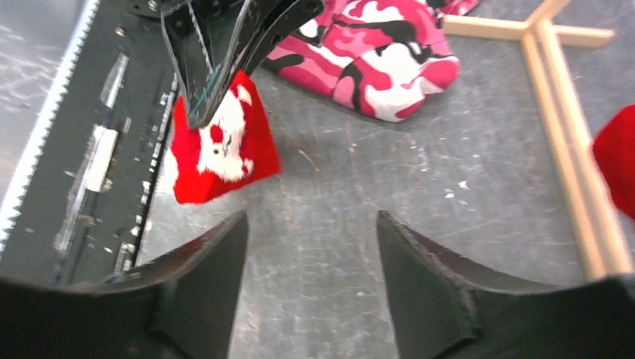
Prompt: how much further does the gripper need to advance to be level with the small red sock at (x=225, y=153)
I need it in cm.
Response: Approx. 5.8 cm.

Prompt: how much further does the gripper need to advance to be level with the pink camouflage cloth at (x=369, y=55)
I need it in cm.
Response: Approx. 28.2 cm.

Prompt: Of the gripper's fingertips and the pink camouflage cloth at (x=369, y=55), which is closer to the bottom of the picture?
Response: The gripper's fingertips.

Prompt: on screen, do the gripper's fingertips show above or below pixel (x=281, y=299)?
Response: Above.

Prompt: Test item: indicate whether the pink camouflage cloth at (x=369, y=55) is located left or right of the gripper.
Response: Right.

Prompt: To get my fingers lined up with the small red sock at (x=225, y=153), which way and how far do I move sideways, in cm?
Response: Left by 5.4 cm.

